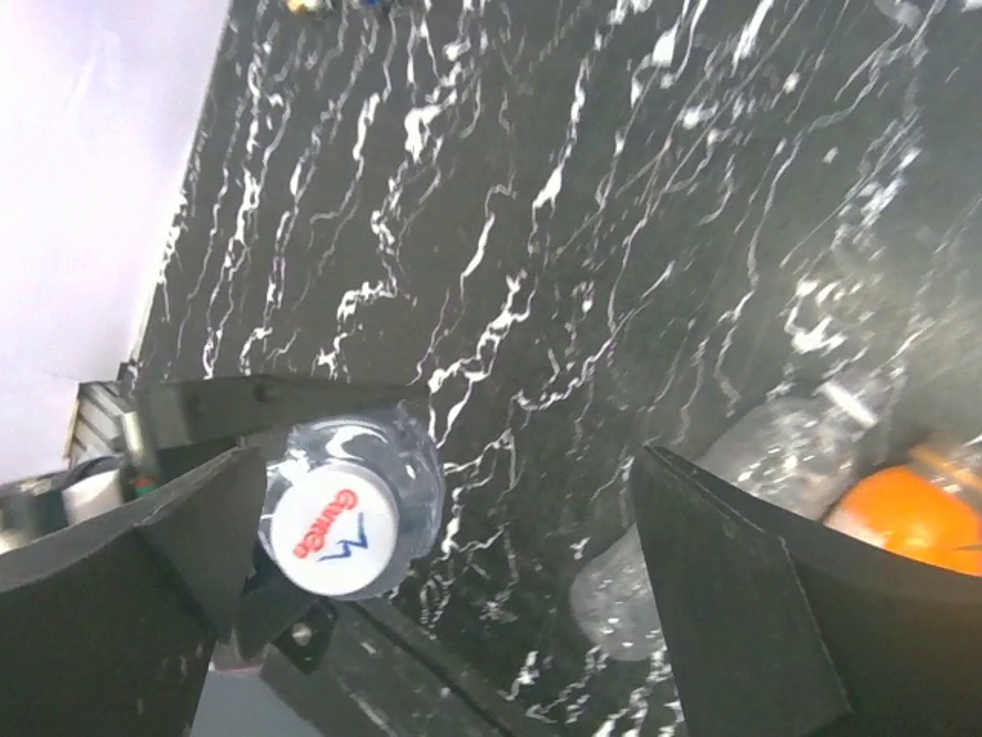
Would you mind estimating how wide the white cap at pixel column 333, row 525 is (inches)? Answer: 1.3
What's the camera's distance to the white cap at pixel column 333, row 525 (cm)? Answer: 16.6
